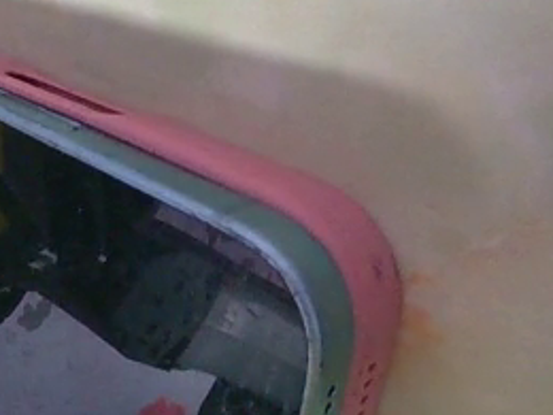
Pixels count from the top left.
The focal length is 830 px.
> camera to the point at (409, 188) distance pls
92 mm
> Compute the depth of the point at (313, 11) in camera coordinates.
94 mm
> Compare the depth of the point at (24, 84) and the point at (426, 98). Which is farther?
The point at (24, 84)
> Work out how far the point at (47, 218) is from the camera's viewpoint.
104 mm
> Find the real distance, not the image one, between the point at (47, 218) and the point at (426, 98).
49 mm
> Tell me how far into the scene the point at (286, 394) sits, measured from the camera.
86 mm
